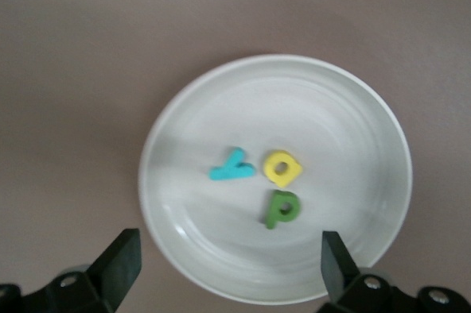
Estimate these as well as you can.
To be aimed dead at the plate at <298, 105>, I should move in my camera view up.
